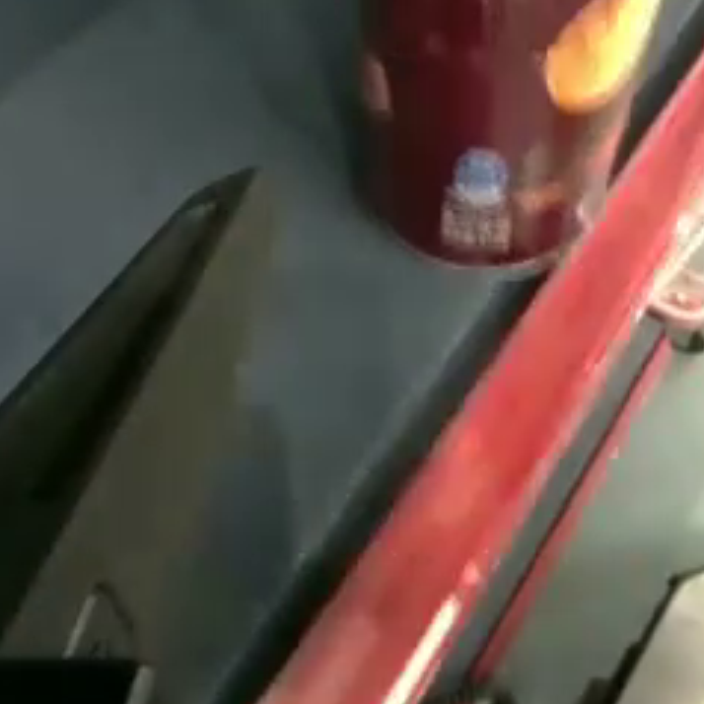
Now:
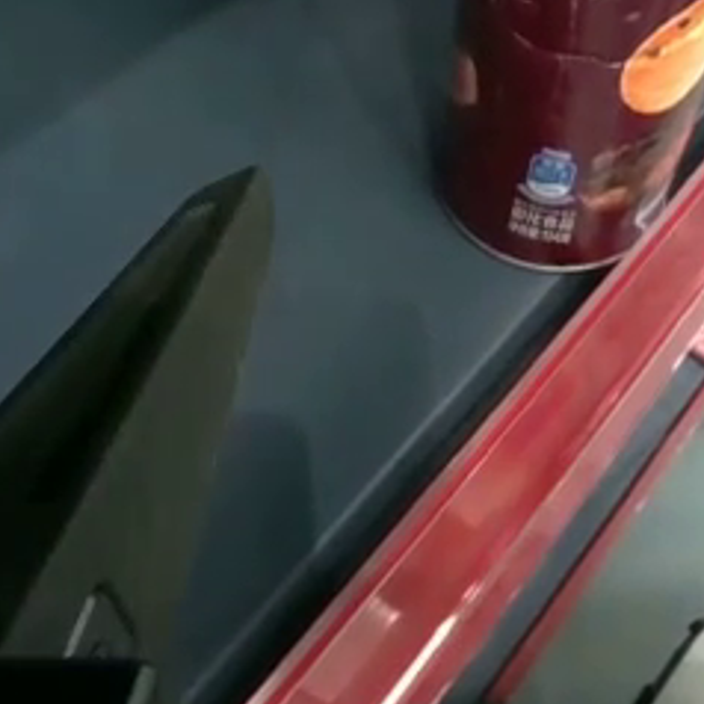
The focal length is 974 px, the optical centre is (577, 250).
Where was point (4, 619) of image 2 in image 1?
on the gripper
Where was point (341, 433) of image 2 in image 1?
[279, 475]
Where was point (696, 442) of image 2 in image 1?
[660, 393]
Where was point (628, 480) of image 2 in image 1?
[595, 442]
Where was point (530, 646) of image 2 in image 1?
[513, 616]
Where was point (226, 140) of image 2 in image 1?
[123, 163]
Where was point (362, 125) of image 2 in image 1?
[272, 133]
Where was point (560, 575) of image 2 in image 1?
[536, 543]
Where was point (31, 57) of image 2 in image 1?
out of view
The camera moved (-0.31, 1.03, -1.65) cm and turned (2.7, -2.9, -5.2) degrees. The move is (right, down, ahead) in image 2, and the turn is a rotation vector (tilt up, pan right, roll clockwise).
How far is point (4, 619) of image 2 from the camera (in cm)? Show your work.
In image 1: it moves with the camera, so can't triangulate
Depth ~ 6.7 cm
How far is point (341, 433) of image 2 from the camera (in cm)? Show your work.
In image 1: (279, 475)
Lens distortion: small
Without the rotation = (279, 475) rotated by (-2.7, 2.9, 5.2) degrees = (308, 494)
Shift in y = 494 - 433 = 61 px
Pixels from centre = 494 - 250 = 244 px
Depth = (focal length * move down - pixels from centre * move ahead) / shift = (974 * 1.03 - 244 * (-1.65)) / 61 = (1003.22 - (-402.6)) / 61 = 1405.82 / 61 = 23.0 cm
